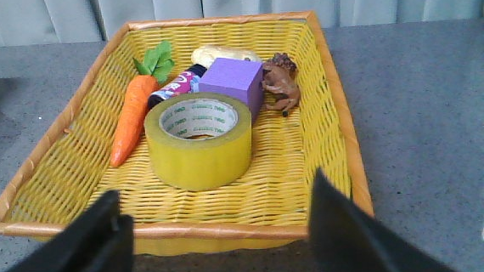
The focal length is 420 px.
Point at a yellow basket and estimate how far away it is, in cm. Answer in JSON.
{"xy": [69, 176], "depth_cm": 40.3}
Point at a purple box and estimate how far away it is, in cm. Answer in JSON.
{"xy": [231, 84], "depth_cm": 47.2}
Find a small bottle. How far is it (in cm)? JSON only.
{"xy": [174, 88], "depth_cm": 50.2}
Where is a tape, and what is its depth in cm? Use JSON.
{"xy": [199, 142], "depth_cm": 39.6}
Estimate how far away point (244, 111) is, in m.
0.442
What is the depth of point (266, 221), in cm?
36.7
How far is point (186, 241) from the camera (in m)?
0.319
